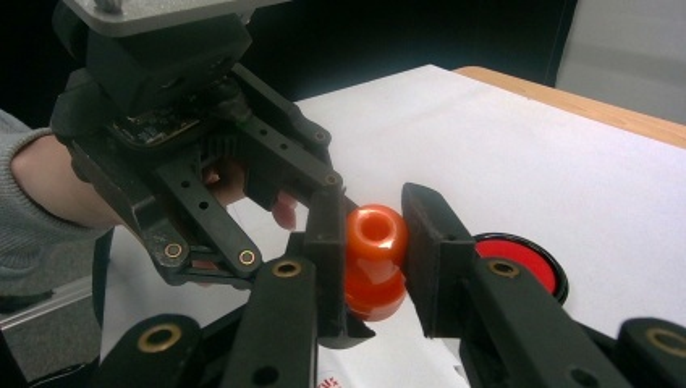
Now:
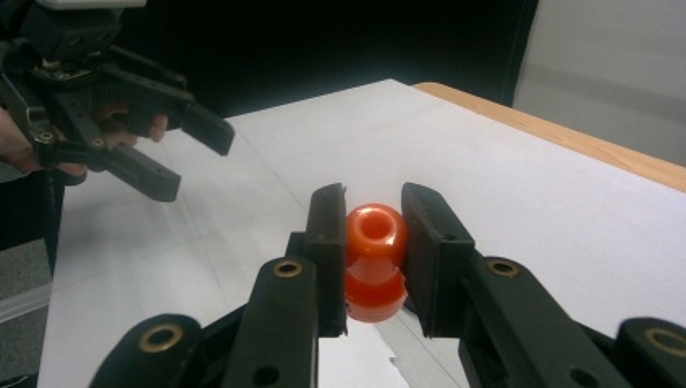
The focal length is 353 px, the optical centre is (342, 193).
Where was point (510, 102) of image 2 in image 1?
[553, 82]
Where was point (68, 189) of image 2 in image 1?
hidden
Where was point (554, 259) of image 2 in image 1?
[631, 258]
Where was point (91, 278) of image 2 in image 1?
[140, 273]
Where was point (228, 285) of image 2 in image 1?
hidden
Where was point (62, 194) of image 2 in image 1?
hidden
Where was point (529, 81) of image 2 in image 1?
[575, 62]
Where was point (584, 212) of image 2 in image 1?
[663, 205]
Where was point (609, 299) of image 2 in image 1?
out of view
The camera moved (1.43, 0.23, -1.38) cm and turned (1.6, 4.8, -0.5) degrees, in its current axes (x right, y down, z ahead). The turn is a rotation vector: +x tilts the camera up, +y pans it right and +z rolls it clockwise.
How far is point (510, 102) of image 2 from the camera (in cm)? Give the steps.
In image 1: (553, 82)
Lens distortion: small
With the camera's turn undone = (553, 82) rotated by (-1.6, -4.8, 0.5) degrees = (514, 99)
Shift in x = 514 - 510 = 4 px, too small to triangulate
Depth: about 162.2 cm
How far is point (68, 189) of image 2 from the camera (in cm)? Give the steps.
In image 1: hidden, so can't triangulate
Depth: about 36.5 cm
